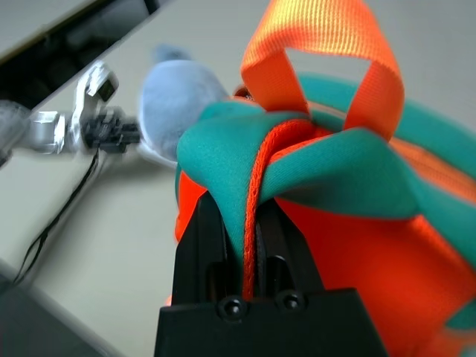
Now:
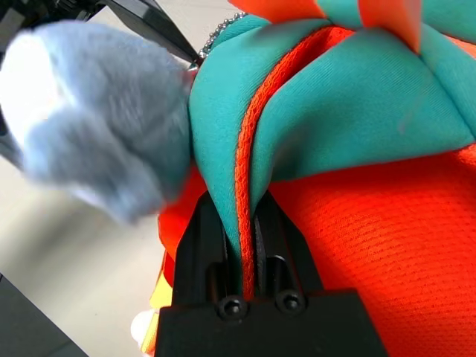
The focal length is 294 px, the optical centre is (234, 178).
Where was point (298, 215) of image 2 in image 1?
hidden
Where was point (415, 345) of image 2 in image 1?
hidden
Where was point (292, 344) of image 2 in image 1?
on the gripper
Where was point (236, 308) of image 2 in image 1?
on the gripper
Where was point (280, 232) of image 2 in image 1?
on the gripper
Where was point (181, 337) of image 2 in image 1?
on the gripper
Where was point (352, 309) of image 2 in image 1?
on the gripper
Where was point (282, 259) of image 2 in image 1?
on the gripper
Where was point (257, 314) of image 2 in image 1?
on the gripper
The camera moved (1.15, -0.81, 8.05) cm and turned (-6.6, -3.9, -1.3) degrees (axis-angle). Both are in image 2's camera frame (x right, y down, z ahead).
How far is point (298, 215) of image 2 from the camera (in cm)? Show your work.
Same point in image 1: hidden, so can't triangulate
Depth ≈ 12.6 cm
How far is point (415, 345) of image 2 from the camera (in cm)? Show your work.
Same point in image 1: hidden, so can't triangulate
Depth ≈ 10.9 cm
